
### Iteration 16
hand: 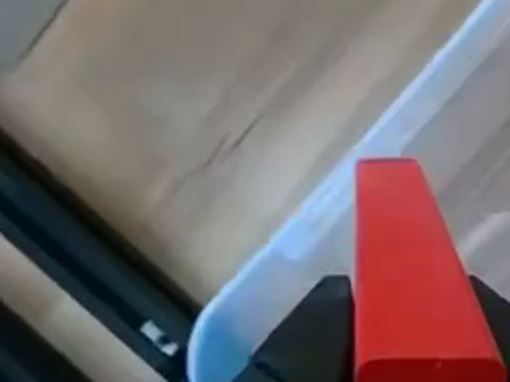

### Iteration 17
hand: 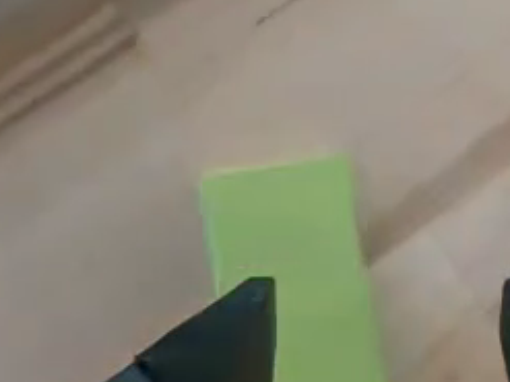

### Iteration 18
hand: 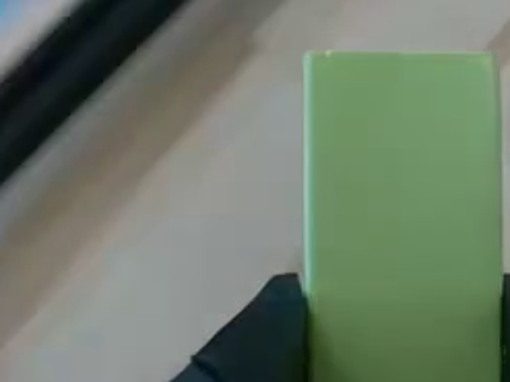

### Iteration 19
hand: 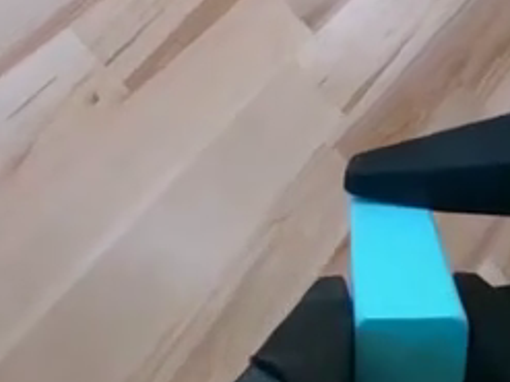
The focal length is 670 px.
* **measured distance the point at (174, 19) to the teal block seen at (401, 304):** 0.296 m
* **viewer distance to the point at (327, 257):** 0.363 m
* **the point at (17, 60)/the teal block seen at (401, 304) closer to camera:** the teal block seen at (401, 304)
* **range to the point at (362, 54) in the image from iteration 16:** 0.211 m
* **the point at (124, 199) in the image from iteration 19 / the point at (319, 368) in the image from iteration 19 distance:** 0.260 m
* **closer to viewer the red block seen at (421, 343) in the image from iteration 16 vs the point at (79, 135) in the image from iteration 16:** the red block seen at (421, 343) in the image from iteration 16
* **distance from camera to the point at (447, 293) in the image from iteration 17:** 0.146 m
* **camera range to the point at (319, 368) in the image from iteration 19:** 0.073 m
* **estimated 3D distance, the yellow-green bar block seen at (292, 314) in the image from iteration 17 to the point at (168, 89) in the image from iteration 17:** 0.056 m
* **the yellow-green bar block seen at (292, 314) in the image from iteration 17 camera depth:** 0.133 m
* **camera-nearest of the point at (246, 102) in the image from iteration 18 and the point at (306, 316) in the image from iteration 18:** the point at (306, 316) in the image from iteration 18
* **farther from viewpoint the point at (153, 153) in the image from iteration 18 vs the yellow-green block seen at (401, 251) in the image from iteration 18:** the point at (153, 153) in the image from iteration 18
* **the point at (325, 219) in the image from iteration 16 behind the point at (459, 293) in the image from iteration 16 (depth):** 0.142 m
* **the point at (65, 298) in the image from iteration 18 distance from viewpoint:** 0.230 m
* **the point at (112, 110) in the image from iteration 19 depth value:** 0.331 m
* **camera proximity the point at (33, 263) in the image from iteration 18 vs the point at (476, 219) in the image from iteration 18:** the point at (476, 219) in the image from iteration 18
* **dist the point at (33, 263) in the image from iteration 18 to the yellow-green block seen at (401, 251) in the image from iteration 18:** 0.168 m
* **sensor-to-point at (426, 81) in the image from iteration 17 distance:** 0.151 m
